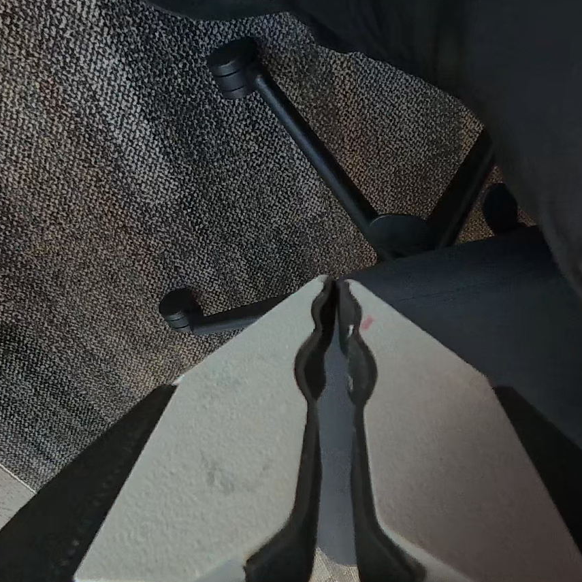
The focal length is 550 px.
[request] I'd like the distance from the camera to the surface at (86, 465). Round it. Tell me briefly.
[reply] Maybe 0.08 meters.
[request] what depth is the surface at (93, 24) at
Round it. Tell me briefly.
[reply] Approximately 0.68 meters.
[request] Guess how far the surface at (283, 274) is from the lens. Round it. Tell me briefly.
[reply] It's about 0.98 meters away.
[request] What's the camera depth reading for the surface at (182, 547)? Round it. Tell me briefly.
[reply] 0.07 meters.
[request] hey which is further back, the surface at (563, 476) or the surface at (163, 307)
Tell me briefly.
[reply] I think the surface at (163, 307).
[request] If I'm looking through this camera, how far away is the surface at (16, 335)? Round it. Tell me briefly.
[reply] Its depth is about 0.90 meters.
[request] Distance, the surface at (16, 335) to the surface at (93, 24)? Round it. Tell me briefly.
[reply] About 0.48 meters.
